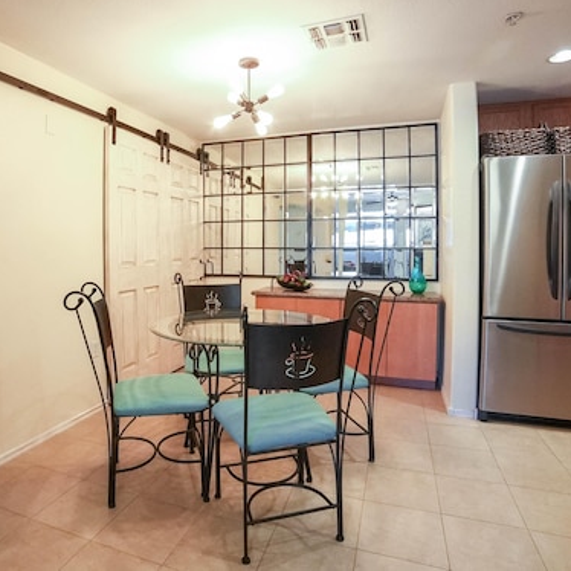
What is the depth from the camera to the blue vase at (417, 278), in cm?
370.1
